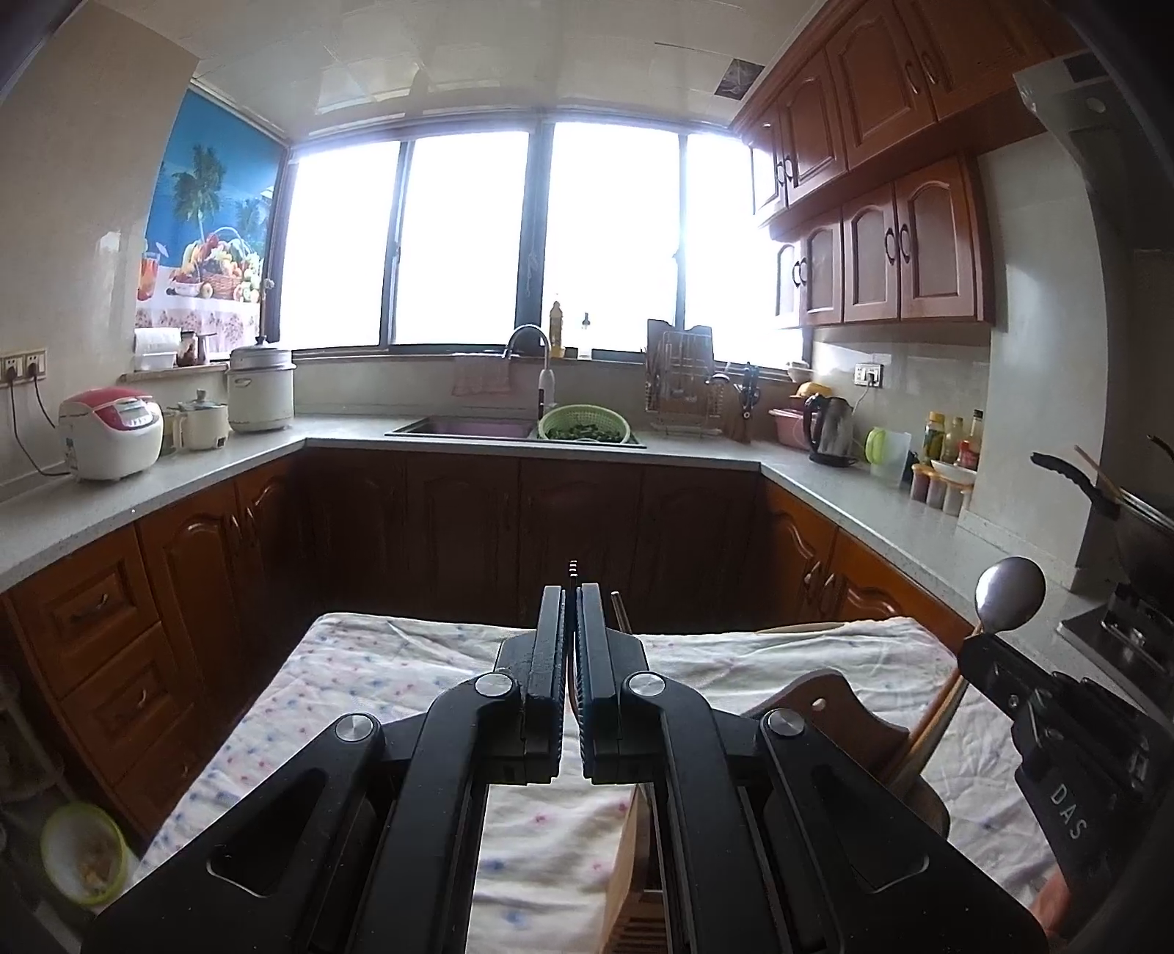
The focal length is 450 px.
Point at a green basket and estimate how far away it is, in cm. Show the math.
Pixel: (569, 415)
Edge pixels: (540, 420), (628, 425)
Span in the image = √((628 − 540)² + (425 − 420)²) = 88 px
Physical span ≈ 30.3 cm
Distance = focal length × physical span / span in the image = 450 × 30.3 / 88 = 154.9 cm
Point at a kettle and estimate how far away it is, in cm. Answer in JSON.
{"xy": [825, 415], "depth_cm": 129.1}
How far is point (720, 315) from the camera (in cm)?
188.4
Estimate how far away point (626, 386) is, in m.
1.740
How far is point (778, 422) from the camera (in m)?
1.630
